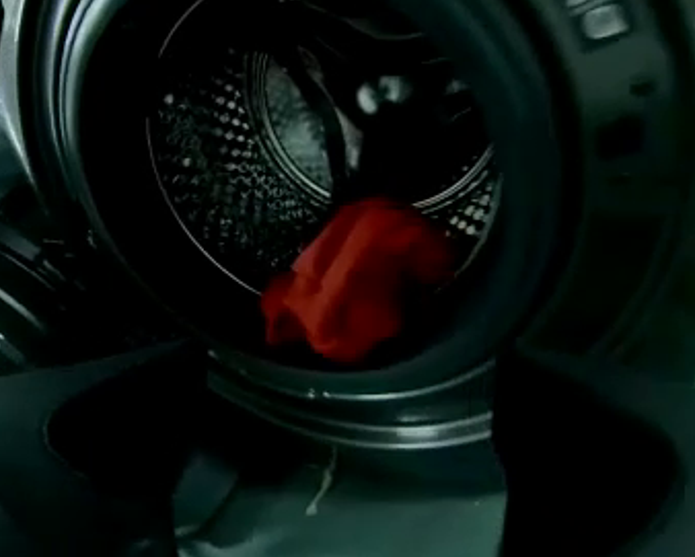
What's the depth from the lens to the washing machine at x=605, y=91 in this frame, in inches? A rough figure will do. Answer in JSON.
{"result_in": 3}
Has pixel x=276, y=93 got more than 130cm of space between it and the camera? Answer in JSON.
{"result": false}
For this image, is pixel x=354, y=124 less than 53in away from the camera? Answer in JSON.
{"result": true}
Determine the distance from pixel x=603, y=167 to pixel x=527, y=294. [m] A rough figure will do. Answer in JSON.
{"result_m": 0.08}
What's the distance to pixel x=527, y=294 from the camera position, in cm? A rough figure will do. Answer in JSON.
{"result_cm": 16}
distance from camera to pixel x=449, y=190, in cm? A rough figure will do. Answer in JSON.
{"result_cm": 57}
